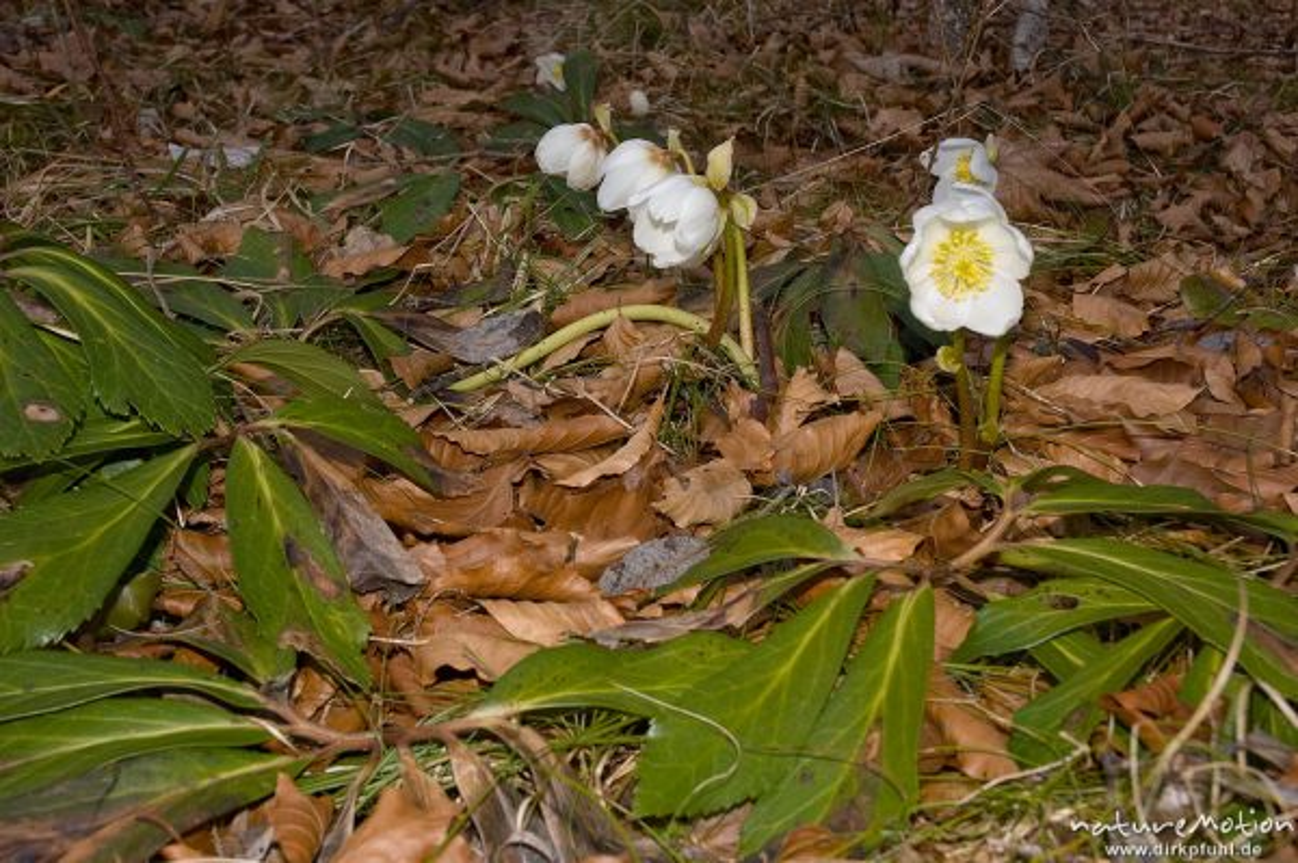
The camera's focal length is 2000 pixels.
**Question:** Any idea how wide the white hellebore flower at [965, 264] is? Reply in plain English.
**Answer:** Probably around 2.7 in.

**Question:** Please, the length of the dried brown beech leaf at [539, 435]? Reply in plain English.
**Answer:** Roughly 3.9 in.

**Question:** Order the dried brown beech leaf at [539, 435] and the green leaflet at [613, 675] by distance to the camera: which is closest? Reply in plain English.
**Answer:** Closer: the green leaflet

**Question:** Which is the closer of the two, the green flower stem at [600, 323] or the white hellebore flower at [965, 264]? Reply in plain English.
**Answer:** It looks like the white hellebore flower is nearer.

